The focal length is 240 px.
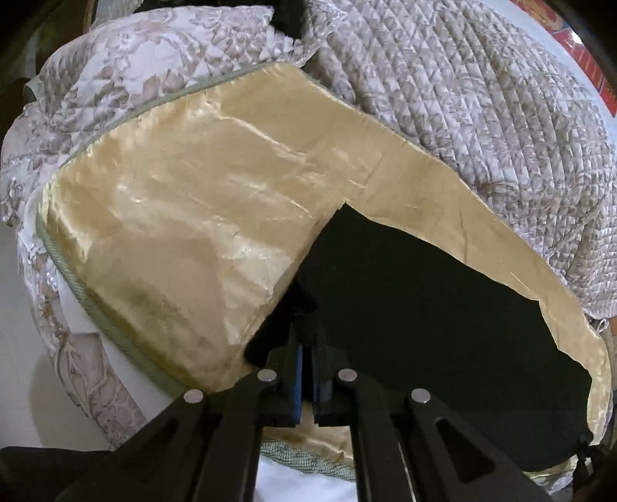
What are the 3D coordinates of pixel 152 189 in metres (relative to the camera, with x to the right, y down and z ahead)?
(-0.119, -0.059, 0.151)

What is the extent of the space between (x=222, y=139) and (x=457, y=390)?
301 millimetres

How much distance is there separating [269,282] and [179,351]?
0.066 metres

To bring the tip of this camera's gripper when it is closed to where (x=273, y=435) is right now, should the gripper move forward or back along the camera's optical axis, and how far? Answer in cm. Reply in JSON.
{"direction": "back", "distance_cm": 3.5}

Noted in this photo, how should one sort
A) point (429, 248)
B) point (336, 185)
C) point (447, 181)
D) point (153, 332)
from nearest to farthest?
1. point (153, 332)
2. point (429, 248)
3. point (336, 185)
4. point (447, 181)

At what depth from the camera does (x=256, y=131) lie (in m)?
0.232

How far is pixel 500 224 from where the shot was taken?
34.6cm

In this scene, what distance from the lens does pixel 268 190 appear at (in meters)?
0.186

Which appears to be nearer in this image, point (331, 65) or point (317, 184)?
point (317, 184)

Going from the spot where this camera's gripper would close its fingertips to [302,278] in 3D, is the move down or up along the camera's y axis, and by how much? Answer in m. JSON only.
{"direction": "up", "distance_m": 0.026}

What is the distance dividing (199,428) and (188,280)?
88 millimetres

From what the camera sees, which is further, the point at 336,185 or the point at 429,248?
the point at 336,185

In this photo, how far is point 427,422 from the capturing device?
0.051m

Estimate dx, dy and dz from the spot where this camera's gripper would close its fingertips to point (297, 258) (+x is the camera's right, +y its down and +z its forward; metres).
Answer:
(-0.004, -0.039, 0.028)

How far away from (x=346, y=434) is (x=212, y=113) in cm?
32.4

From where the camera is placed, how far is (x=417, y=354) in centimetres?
13.5

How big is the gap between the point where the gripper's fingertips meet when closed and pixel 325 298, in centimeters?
2.3

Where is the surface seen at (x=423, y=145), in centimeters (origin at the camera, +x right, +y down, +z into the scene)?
(24.3, -24.4, 39.4)

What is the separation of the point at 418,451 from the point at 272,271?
0.123 metres

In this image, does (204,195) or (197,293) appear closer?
(197,293)

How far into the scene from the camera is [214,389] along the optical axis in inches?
3.84

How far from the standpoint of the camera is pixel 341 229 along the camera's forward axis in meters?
0.185

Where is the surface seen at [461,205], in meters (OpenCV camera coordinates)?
(0.249, -0.095, 0.307)

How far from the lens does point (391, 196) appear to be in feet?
0.846

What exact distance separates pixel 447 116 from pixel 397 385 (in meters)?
0.485

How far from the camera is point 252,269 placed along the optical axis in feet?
0.463

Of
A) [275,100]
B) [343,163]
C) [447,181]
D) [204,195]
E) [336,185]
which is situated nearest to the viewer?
[204,195]
